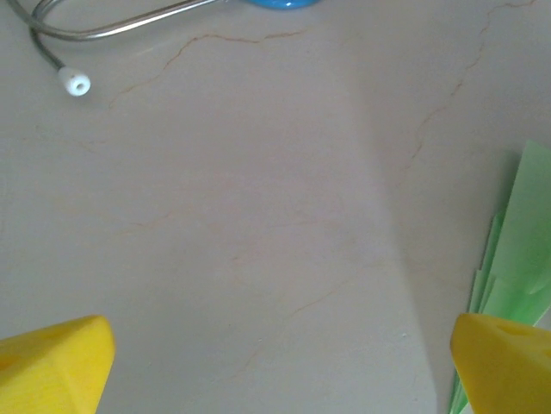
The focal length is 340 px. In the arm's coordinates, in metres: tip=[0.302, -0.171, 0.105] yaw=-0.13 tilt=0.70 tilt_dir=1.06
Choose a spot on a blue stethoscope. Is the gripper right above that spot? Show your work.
Blue stethoscope: pixel (75, 81)
Where the gripper would land: (231, 305)
Error right in the picture ≈ -0.077 m
Error up in the picture ≈ 0.104 m
Picture right, in the arm's axes = (cos(yaw), sin(yaw)) = (cos(-0.13), sin(-0.13)) = (0.992, -0.130)
Picture up, in the arm's axes = (-sin(yaw), cos(yaw)) = (0.130, 0.992)
Move = error right × picture right + error up × picture up = -0.077 × (0.992, -0.130) + 0.104 × (0.130, 0.992) = (-0.063, 0.113) m
Target = tip + move = (0.302, -0.171) + (-0.063, 0.113) = (0.239, -0.058) m
Length of the move = √((-0.063)² + 0.113²) = 0.129 m
Lined up (within 0.02 m)? 0.129 ≥ 0.02, so no
